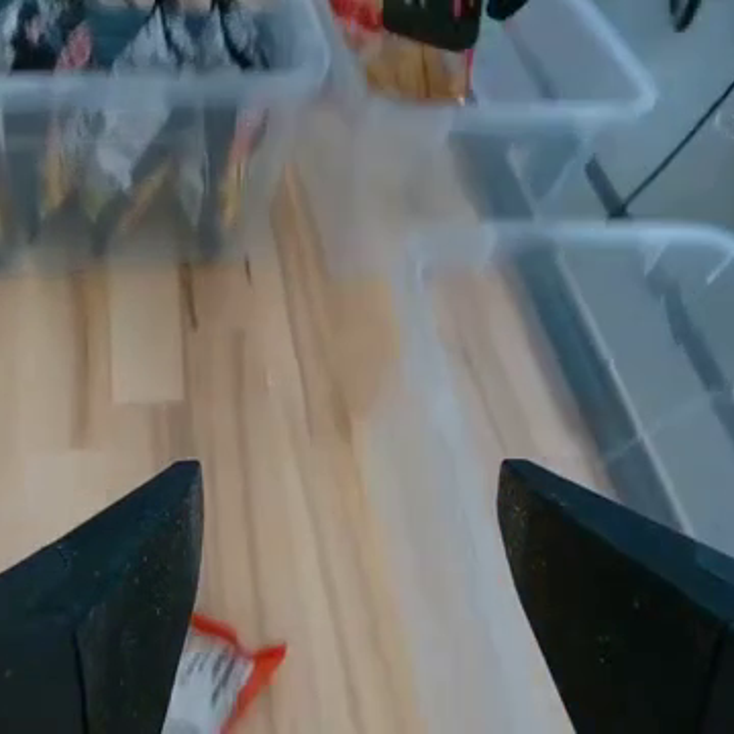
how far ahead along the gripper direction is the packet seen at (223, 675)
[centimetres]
around 12.5 centimetres

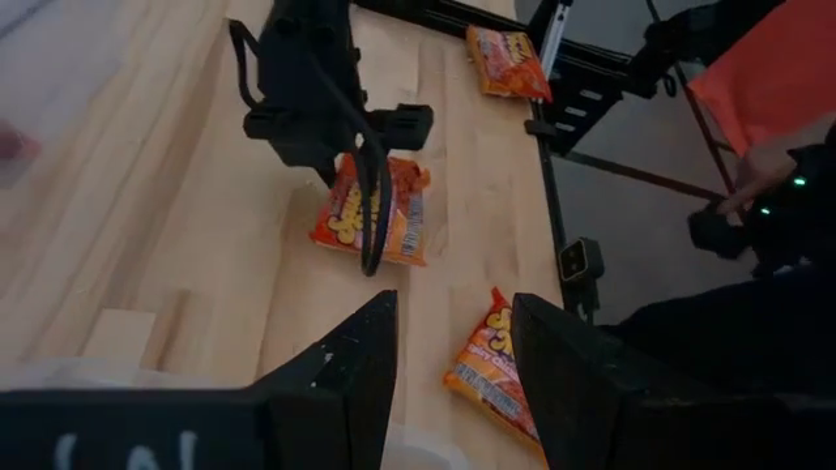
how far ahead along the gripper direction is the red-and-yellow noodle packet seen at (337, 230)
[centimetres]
around 31.3 centimetres

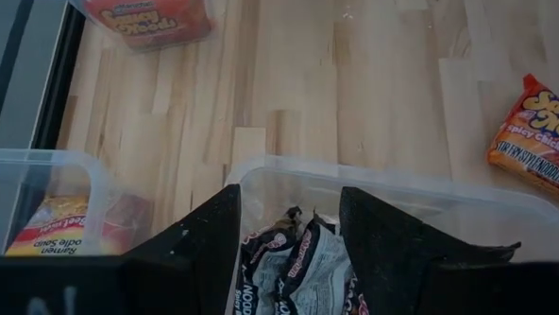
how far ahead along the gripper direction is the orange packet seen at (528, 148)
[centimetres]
around 22.4 centimetres

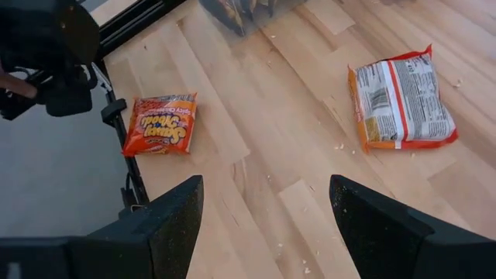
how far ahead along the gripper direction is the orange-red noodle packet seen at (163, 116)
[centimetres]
around 32.4 centimetres

